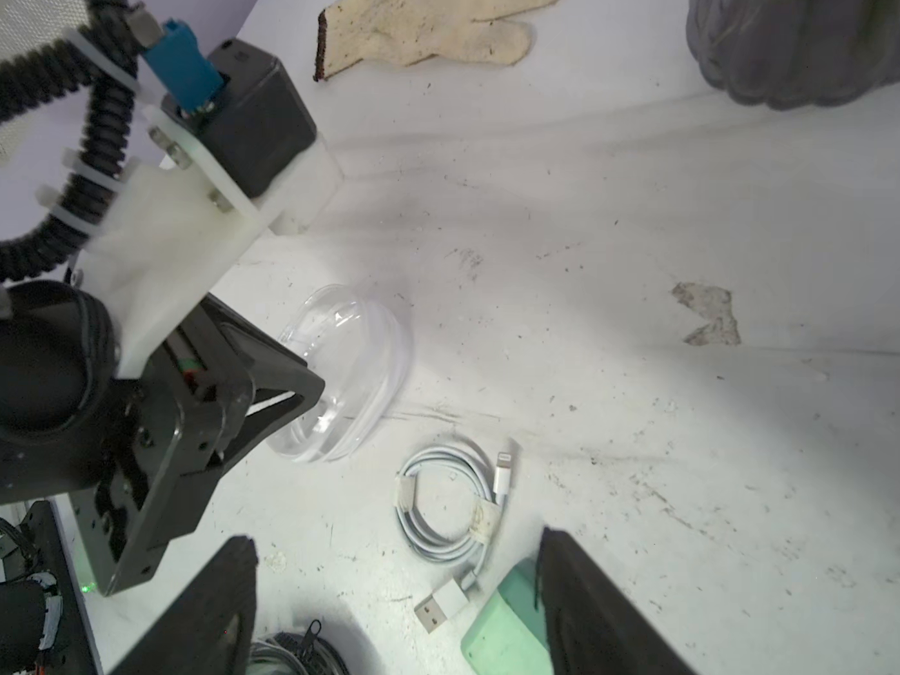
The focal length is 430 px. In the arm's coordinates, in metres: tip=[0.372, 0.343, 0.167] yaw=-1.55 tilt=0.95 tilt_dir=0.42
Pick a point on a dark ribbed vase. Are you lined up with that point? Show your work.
Dark ribbed vase: pixel (825, 12)
Going straight down, the gripper lands at: (534, 527)
Offset right in the image ≈ 0.144 m
Offset up in the image ≈ 0.178 m
Image right, in the arm's axes = (cos(yaw), sin(yaw)) = (cos(-1.55), sin(-1.55)) = (0.021, -1.000)
Image up, in the arm's axes = (-sin(yaw), cos(yaw)) = (1.000, 0.021)
Move = offset right × image right + offset up × image up = 0.144 × (0.021, -1.000) + 0.178 × (1.000, 0.021) = (0.181, -0.140) m
Goal = tip + move = (0.372, 0.343) + (0.181, -0.140) = (0.553, 0.203) m
Distance to move = √(0.181² + (-0.140)²) = 0.229 m
Lined up (within 0.02 m)? 0.229 ≥ 0.02, so no
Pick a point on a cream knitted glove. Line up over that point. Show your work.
Cream knitted glove: pixel (456, 0)
Going straight down, the gripper lands at: (534, 527)
Offset right in the image ≈ -0.015 m
Offset up in the image ≈ 0.336 m
Image right, in the arm's axes = (cos(yaw), sin(yaw)) = (cos(-1.55), sin(-1.55)) = (0.021, -1.000)
Image up, in the arm's axes = (-sin(yaw), cos(yaw)) = (1.000, 0.021)
Move = offset right × image right + offset up × image up = -0.015 × (0.021, -1.000) + 0.336 × (1.000, 0.021) = (0.336, 0.022) m
Goal = tip + move = (0.372, 0.343) + (0.336, 0.022) = (0.708, 0.365) m
Distance to move = √(0.336² + 0.022²) = 0.337 m
Lined up already (within 0.02 m)? 0.337 ≥ 0.02, so no
